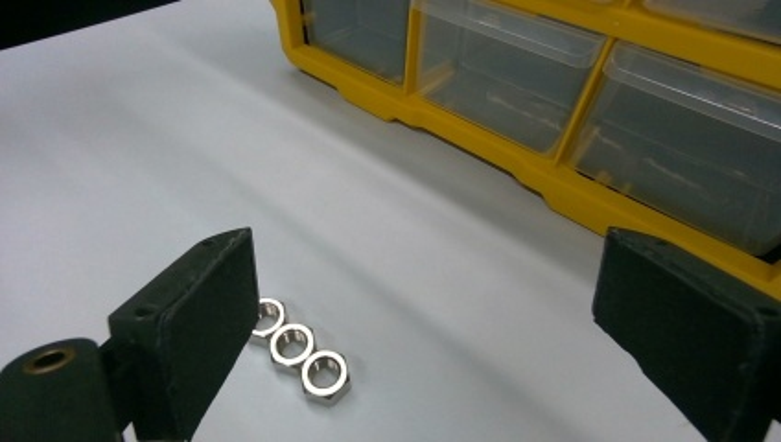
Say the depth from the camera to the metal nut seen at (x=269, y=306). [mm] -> That's 202 mm.
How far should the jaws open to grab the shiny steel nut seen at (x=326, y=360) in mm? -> About 21 mm.
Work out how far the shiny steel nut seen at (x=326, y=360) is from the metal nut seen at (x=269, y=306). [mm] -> That's roughly 42 mm.
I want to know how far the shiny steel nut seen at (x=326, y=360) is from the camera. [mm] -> Estimated at 184 mm.
